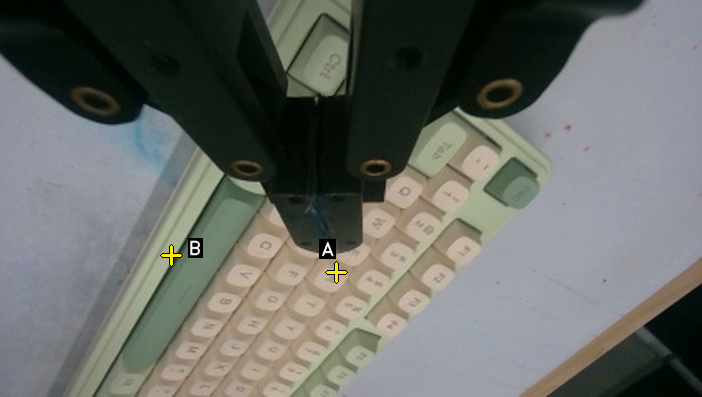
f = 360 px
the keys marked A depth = 17 cm.
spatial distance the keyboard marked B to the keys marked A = 7 cm.
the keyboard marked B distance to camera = 16 cm.
